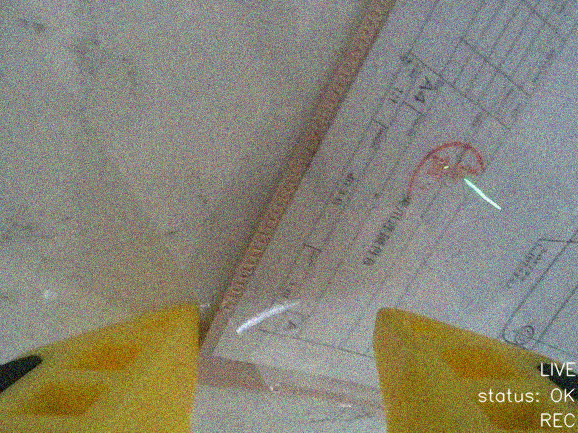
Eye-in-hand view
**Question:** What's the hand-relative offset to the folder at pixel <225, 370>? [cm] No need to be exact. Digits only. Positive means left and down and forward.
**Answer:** [2, 2, 0]

